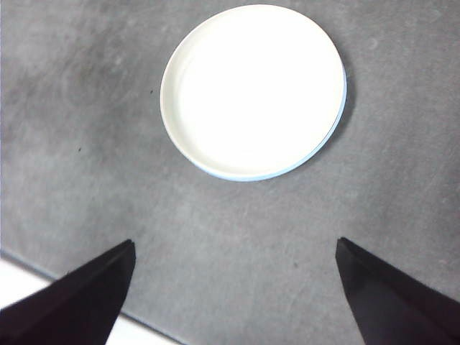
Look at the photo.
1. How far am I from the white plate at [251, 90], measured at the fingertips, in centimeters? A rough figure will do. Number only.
29
